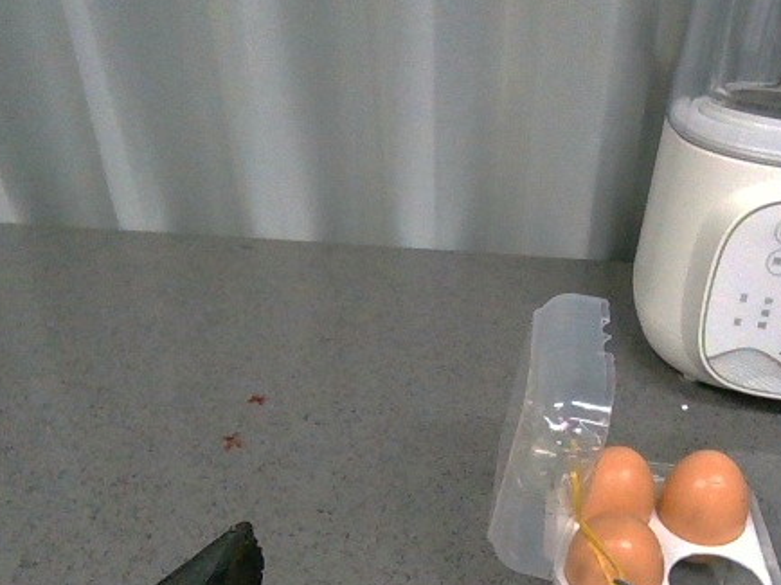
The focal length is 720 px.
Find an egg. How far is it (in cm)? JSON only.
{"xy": [702, 506], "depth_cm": 32.1}
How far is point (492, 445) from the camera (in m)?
0.44
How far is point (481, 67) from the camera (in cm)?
63.0
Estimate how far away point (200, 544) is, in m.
0.36
